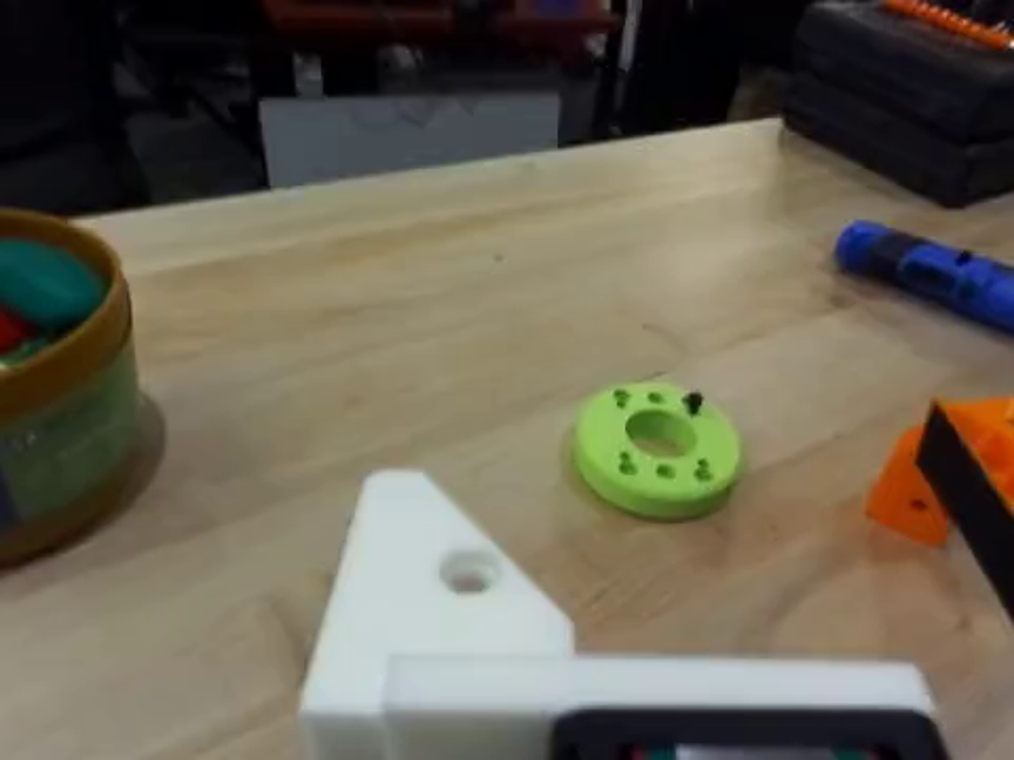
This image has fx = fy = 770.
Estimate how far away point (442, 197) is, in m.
0.633
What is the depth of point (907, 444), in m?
0.379
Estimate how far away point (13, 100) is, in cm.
115.4
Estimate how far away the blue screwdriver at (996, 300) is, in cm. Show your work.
True span ≈ 4.3 cm
Opposite edges: (989, 325), (1008, 266)
Span in the image = √((1008 - 989)² + (325 - 266)²) = 62 px
Depth = focal length · true span / span in the image = 770 · 4.3 / 62 = 53.4 cm
